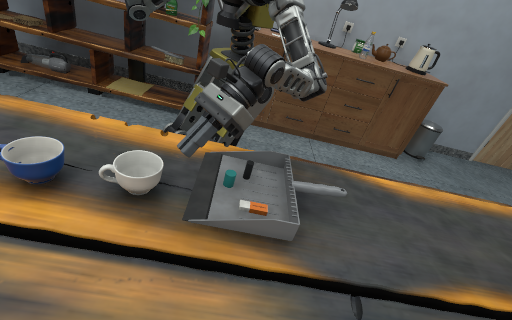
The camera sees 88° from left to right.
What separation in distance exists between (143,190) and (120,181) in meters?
0.04

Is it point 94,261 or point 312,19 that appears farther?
point 312,19

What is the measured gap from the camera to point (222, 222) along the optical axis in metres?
0.50

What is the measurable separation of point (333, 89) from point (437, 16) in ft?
3.90

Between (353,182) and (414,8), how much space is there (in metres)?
2.45

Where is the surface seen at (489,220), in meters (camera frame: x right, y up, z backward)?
(0.673, -0.174, -0.766)

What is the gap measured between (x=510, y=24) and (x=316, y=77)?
2994 millimetres

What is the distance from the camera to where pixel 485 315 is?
1.707ft

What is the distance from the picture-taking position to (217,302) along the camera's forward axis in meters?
0.39

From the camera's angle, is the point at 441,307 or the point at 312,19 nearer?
the point at 441,307

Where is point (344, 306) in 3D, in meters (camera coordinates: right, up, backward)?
(0.145, -0.239, -0.434)

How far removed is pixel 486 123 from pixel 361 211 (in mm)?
3335

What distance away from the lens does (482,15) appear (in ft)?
7.89

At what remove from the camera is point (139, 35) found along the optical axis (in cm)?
221.4

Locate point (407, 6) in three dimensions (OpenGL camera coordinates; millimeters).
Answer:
(1357, 1375, -2380)

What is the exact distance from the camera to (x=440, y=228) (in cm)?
67.6

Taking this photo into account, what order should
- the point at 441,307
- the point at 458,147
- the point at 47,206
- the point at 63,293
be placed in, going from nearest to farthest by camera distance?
1. the point at 63,293
2. the point at 47,206
3. the point at 441,307
4. the point at 458,147

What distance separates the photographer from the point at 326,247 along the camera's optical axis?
0.53 m

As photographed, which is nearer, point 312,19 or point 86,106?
point 86,106

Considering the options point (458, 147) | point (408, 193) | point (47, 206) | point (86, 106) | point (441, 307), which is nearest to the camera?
point (47, 206)

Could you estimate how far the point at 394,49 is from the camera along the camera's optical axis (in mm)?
2580

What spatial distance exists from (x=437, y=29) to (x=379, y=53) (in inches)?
24.78

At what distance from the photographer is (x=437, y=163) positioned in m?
2.93
